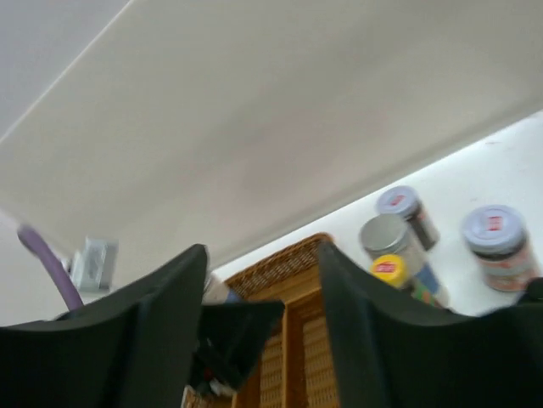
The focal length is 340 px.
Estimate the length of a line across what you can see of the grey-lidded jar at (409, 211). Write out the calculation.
Real span ≈ 10.8 cm
Endpoints: (385, 192), (438, 234)
Span in pixels = √((438 - 385)² + (234 - 192)²) = 68 px
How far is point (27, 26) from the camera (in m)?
0.600
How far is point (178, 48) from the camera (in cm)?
58.0
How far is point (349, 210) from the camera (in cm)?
70.4
